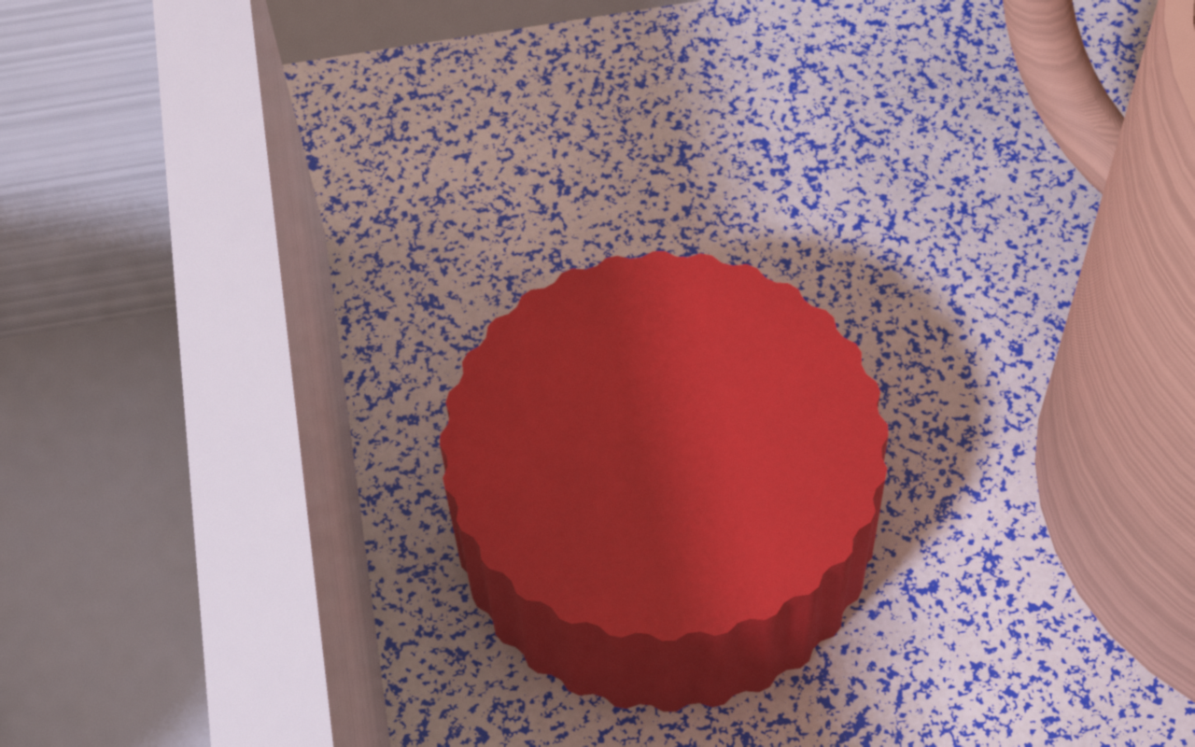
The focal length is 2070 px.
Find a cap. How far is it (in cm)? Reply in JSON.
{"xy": [665, 478], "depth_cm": 27.4}
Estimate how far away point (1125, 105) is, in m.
0.334
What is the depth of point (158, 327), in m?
0.314
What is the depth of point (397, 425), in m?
0.307
